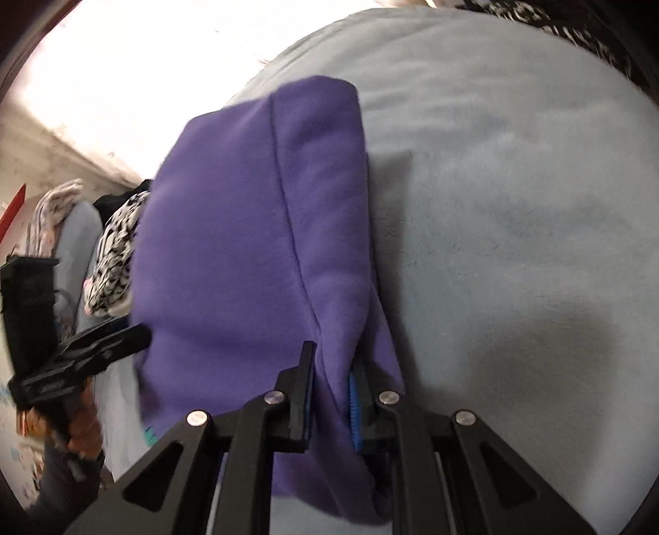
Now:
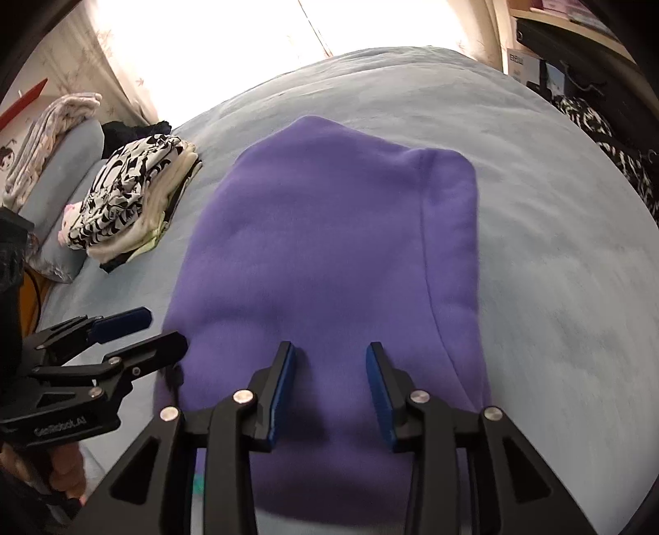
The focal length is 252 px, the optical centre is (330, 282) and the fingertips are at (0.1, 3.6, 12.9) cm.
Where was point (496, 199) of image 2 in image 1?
[401, 118]
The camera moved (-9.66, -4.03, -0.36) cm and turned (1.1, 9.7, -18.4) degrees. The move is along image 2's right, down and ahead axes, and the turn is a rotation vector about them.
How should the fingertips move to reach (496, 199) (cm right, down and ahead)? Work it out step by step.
Match in image 1: (401, 118)
Lens distortion: too large to triangulate
Depth by eye ~ 21.4 cm
Right of the camera ~ 17.6 cm
Down from the camera ~ -8.8 cm
From the fingertips = (right, down, depth) - fingertips = (17.6, -8.8, 21.4) - (0.1, 3.6, 12.9) = (17.5, -12.4, 8.5) cm
Is that point where the fingertips would close? no
